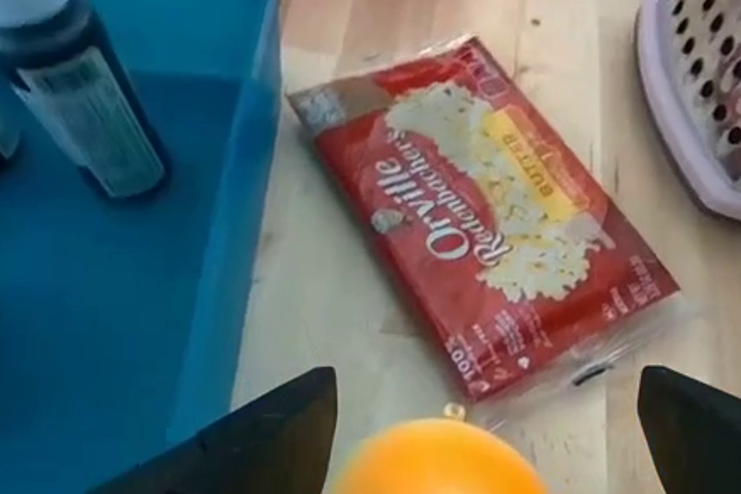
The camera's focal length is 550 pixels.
Width across the white label located at (77, 101), please. Answer in mm. roughly 28 millimeters
